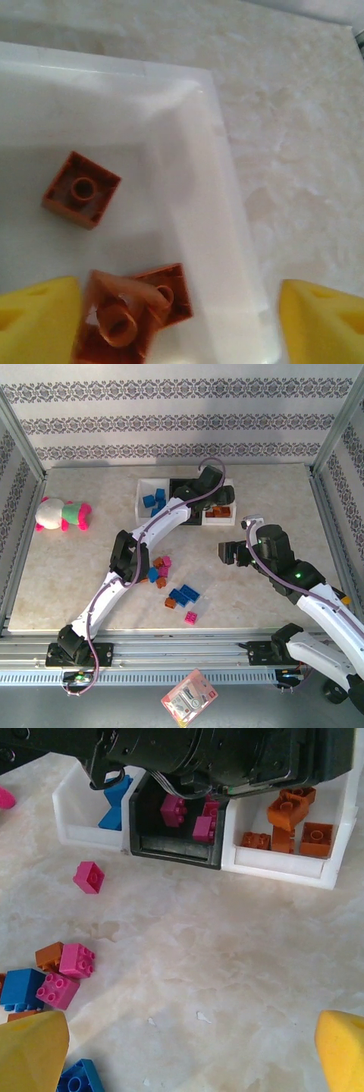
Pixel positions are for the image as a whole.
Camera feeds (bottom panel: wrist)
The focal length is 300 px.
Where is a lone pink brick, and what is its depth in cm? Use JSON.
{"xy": [90, 876], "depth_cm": 38.4}
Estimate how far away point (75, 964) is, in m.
0.320
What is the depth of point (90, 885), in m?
0.382
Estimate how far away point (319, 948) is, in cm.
30.1
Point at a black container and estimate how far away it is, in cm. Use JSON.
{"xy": [176, 842], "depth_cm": 35.2}
